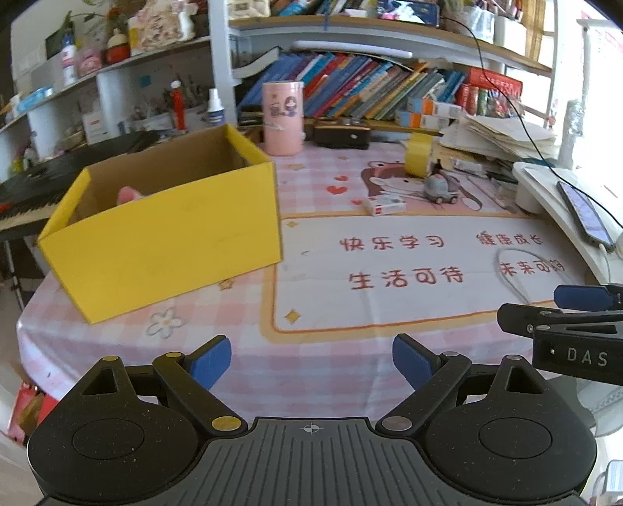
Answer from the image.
(1) Depth check: which is nearer the camera, pixel column 137, row 124 or pixel column 208, row 309?
Solution: Pixel column 208, row 309.
(2) Does the photo show a yellow cardboard box? (yes/no)
Solution: Yes.
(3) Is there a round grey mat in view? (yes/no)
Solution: No.
(4) Which object has the greater depth, pixel column 492, row 106 or pixel column 466, row 377?
Solution: Pixel column 492, row 106.
